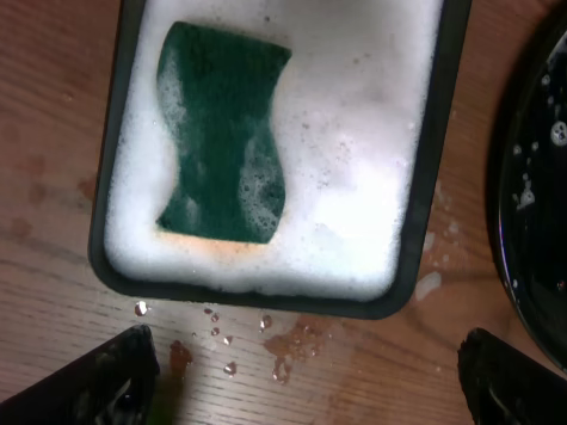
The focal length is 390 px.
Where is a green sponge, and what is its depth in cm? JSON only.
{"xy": [223, 139], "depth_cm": 22.6}
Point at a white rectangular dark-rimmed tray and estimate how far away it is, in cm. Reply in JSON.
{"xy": [389, 152], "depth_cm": 25.1}
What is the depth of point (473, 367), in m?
0.089
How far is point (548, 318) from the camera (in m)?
0.308
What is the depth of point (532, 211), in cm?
29.2
